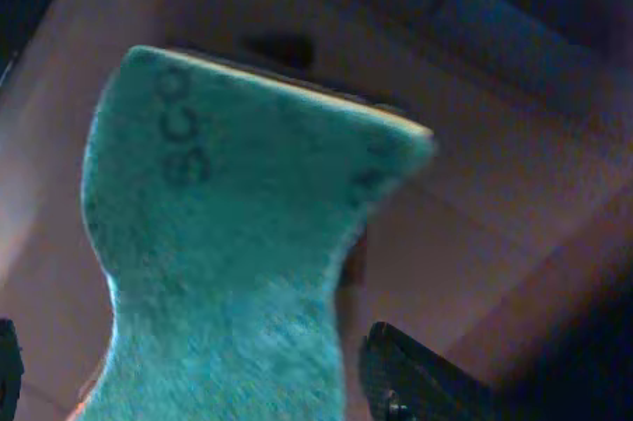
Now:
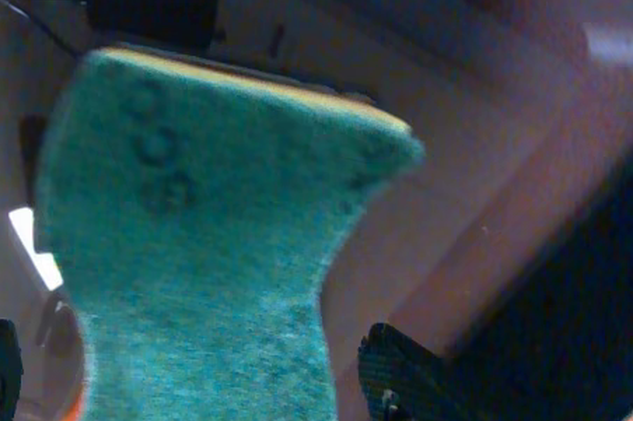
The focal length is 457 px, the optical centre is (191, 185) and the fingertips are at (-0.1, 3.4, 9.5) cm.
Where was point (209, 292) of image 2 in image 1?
[220, 268]
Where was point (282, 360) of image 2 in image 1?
[289, 352]
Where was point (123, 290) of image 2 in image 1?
[144, 254]
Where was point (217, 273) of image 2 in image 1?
[228, 250]
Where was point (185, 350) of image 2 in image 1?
[194, 322]
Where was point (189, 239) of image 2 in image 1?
[204, 213]
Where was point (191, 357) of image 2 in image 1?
[199, 330]
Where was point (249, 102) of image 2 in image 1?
[262, 92]
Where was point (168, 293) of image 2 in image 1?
[183, 262]
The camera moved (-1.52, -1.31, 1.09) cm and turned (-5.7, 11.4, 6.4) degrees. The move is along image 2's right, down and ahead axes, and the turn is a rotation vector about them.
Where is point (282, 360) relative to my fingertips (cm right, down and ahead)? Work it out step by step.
In image 1: (289, 352)
Lens distortion: small
Corrected for the turn = (289, 352) rotated by (5.7, -11.4, -6.4) degrees = (210, 292)
Shift in x = 210 - 282 = -72 px
Pixels from centre = 210 - 191 = 19 px
Depth = (focal length * move right - pixels from centre * move ahead) / shift = (457 * (-1.52) - 19 * 1.09) / (-72) = (-694.64 - 20.71) / (-72) = -715.35 / (-72) = 9.9 cm
Right of the camera = (x - centre x) * depth / focal length = (282 - 191) * 9.9 / 457 = 2.0 cm
Down from the camera = (y - centre y) * depth / focal length = (360 - 185) * 9.9 / 457 = 3.8 cm
From the fingertips = (right, down, depth) - fingertips = (2.0, 3.8, 9.9) - (-0.1, 3.4, 9.5) = (2.1, 0.4, 0.4) cm
Between the fingers? maybe
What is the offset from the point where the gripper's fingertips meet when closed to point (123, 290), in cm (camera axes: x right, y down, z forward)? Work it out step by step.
In image 1: (144, 254)
Lens distortion: small
Corrected for the turn = (144, 254) rotated by (5.7, -11.4, -6.4) degrees = (56, 220)
Shift in y = 220 - 290 = -70 px
Pixels from centre = 220 - 185 = 35 px
Depth = (focal length * move down - pixels from centre * move ahead) / shift = (457 * (-1.31) - 35 * 1.09) / (-70) = (-598.67 - 38.15) / (-70) = -636.82 / (-70) = 9.1 cm
Right of the camera = (x - centre x) * depth / focal length = (123 - 191) * 9.1 / 457 = -1.4 cm
Down from the camera = (y - centre y) * depth / focal length = (290 - 185) * 9.1 / 457 = 2.1 cm
From the fingertips = (right, down, depth) - fingertips = (-1.4, 2.1, 9.1) - (-0.1, 3.4, 9.5) = (-1.3, -1.3, -0.4) cm
Between the fingers? maybe
